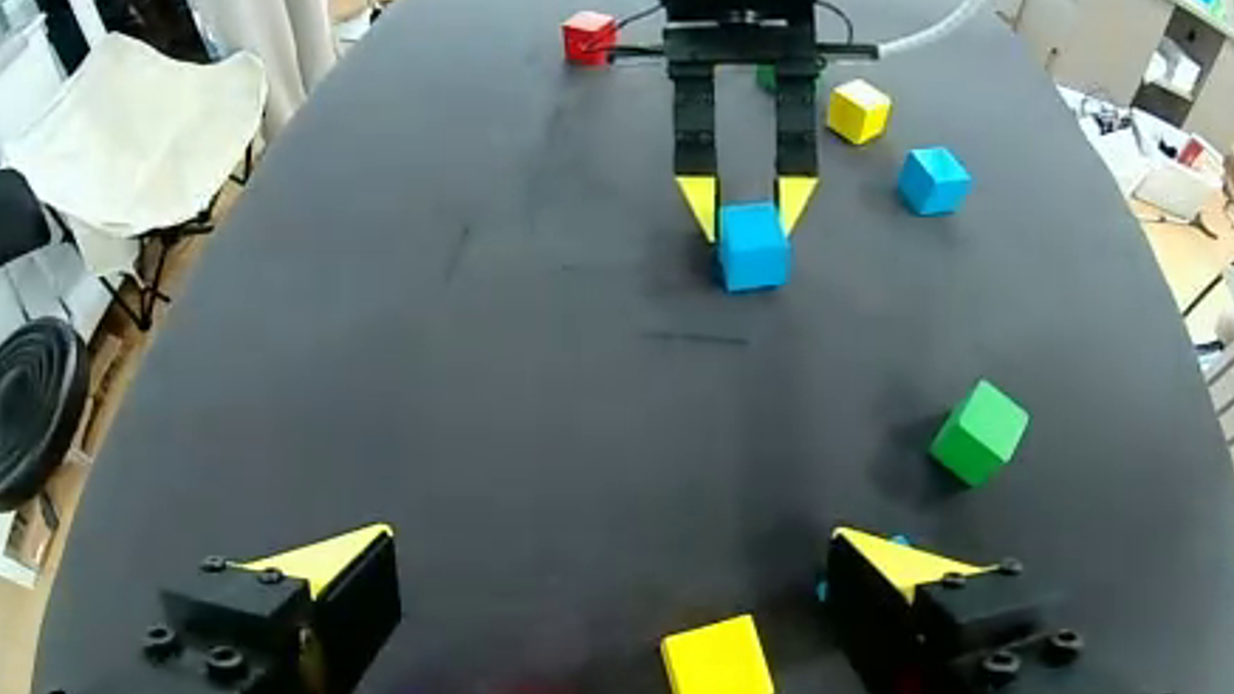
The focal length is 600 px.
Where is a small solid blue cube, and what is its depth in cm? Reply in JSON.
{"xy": [755, 244], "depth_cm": 27.4}
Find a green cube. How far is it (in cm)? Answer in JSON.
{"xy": [981, 435], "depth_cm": 21.1}
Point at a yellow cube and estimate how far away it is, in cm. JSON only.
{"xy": [715, 667], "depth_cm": 16.7}
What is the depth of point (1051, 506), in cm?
21.6
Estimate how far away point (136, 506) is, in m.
0.221
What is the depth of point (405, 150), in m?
0.370
